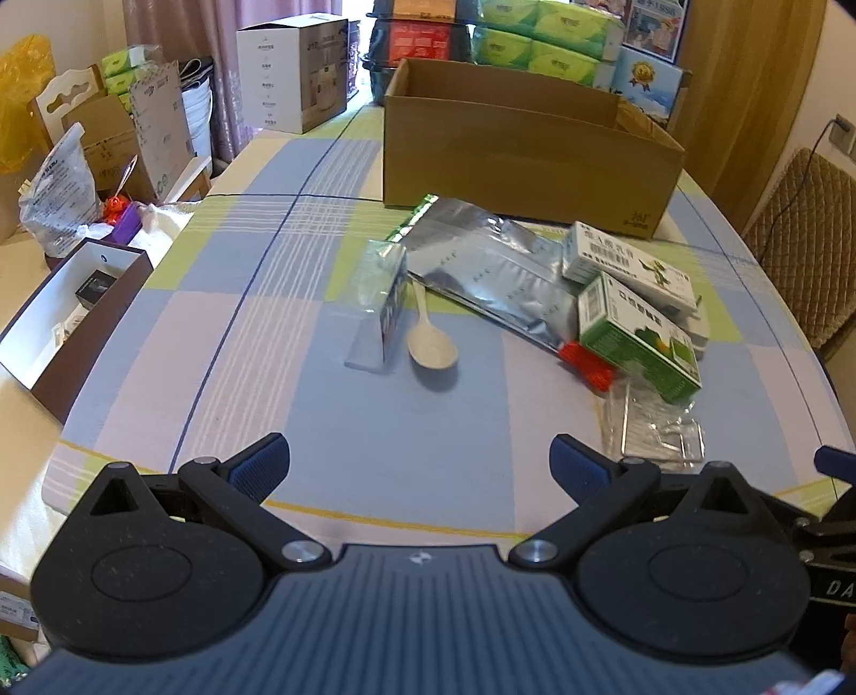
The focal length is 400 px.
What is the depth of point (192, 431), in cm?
23.5
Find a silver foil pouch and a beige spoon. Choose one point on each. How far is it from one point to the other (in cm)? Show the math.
Silver foil pouch: pixel (474, 256), depth ≈ 30.7 cm
Beige spoon: pixel (432, 348), depth ≈ 28.3 cm
Offset in the image plane ≈ 7.9 cm
Depth offset = 30.7 − 28.3 = 2.4 cm
Distance = √(offset in the image plane² + depth offset²) = √(7.9² + 2.4²) = 8.3 cm
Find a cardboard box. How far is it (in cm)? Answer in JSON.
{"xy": [512, 143], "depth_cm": 35.4}
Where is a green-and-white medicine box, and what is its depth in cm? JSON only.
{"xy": [622, 329], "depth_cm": 24.1}
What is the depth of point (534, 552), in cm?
5.9
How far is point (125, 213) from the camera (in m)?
0.766
